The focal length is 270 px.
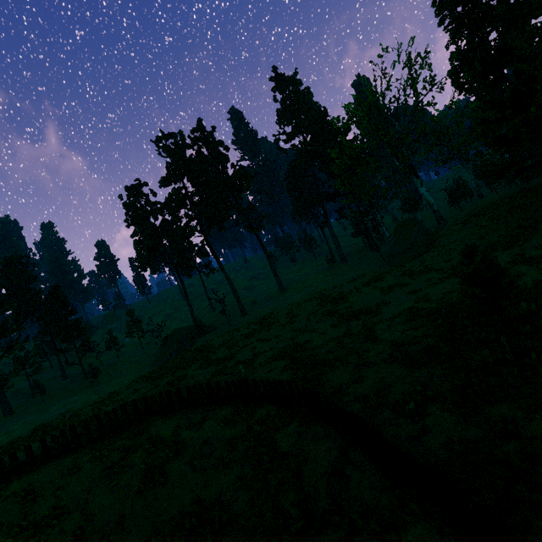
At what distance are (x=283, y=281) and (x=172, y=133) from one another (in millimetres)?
38003

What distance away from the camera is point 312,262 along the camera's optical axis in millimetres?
70562

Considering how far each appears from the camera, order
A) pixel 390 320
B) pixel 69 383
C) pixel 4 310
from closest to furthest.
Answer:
pixel 390 320 < pixel 4 310 < pixel 69 383

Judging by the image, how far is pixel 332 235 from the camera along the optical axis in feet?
195

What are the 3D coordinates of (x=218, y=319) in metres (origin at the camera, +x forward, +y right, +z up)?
(55.97, -10.93, -10.06)

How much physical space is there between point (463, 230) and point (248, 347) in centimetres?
2704

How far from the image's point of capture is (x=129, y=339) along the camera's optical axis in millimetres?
67250

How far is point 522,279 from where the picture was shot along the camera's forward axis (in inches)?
562

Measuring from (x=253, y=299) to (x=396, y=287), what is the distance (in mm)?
39639

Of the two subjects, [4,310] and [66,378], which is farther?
[66,378]

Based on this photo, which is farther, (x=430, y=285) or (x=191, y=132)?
(x=191, y=132)

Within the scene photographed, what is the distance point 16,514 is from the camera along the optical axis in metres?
11.3

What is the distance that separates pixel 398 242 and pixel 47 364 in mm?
81908

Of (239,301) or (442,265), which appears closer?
(442,265)

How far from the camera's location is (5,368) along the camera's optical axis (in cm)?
6438

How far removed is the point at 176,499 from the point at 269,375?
269 inches

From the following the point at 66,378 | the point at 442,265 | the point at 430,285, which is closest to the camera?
the point at 430,285

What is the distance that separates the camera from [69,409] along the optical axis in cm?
2945

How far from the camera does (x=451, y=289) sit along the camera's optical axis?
1767 cm

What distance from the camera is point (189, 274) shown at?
4762cm

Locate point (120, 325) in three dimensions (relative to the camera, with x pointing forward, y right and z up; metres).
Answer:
(75.50, -41.88, -15.22)

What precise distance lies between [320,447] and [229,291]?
70.3m

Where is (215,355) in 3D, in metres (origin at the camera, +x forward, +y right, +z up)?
(28.11, -5.75, -8.74)
